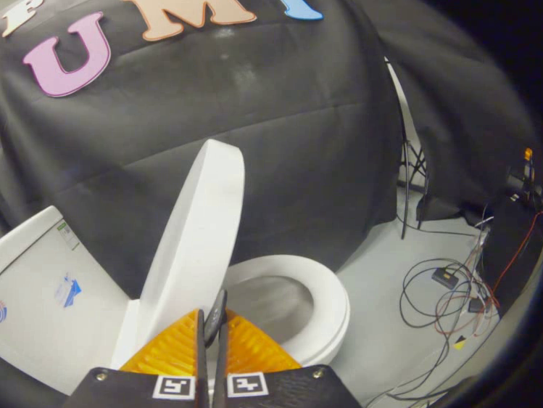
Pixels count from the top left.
Prompt: Please report the distance between the lens and point (269, 83).
Response: 619 mm.

Prompt: In this picture, how far from the camera is point (157, 366)?
Response: 66 mm.

Prompt: Which one's nearer, point (85, 95) or point (345, 255)?
Response: Point (85, 95).

Prompt: Point (259, 221) — depth?
Response: 761 mm.

Prompt: what is distance of point (179, 306) to the camera
Response: 119 mm.

Prompt: i need the depth for point (45, 343)
Response: 161 mm.

Prompt: If you measured straight from point (259, 221) to point (85, 95) with a ruler, what would you get?
Response: 708 mm.

